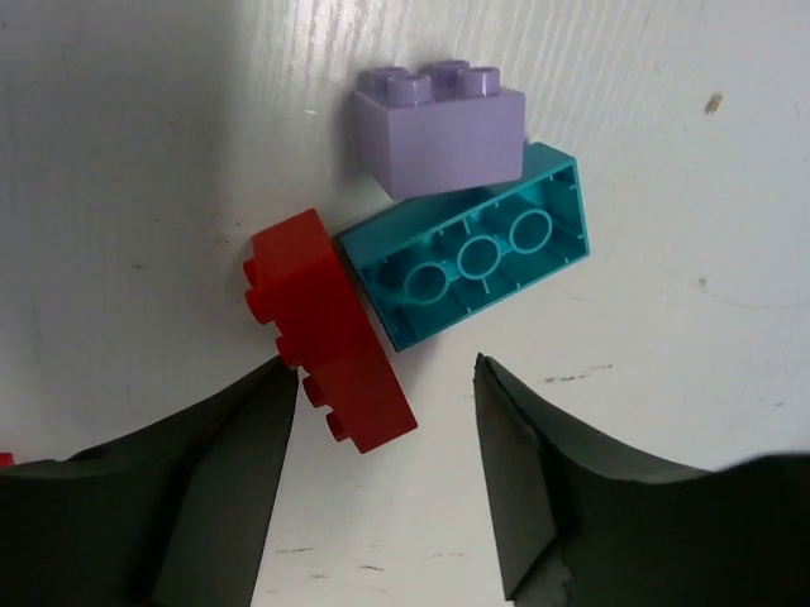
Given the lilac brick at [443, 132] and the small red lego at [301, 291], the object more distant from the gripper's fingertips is the lilac brick.
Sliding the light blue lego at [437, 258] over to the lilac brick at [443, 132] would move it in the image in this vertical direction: up.
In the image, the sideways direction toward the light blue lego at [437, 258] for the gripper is right.
